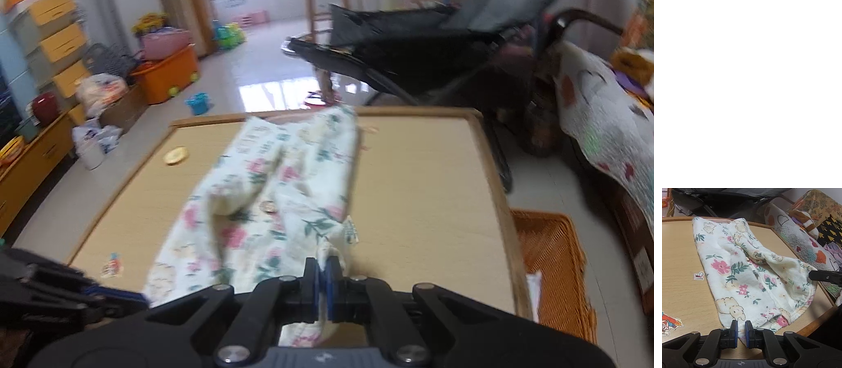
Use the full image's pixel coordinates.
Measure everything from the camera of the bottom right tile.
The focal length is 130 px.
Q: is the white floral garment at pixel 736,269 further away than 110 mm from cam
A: Yes.
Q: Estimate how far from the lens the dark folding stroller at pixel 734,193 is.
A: 659 mm.
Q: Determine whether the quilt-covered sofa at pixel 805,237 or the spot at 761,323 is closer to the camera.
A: The closer one is the spot at 761,323.
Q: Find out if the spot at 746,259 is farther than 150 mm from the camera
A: Yes.
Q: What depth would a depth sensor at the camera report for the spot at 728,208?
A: I'd say 721 mm.
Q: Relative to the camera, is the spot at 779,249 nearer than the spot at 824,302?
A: No.
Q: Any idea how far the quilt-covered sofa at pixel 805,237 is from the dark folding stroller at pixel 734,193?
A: 590 mm or so.
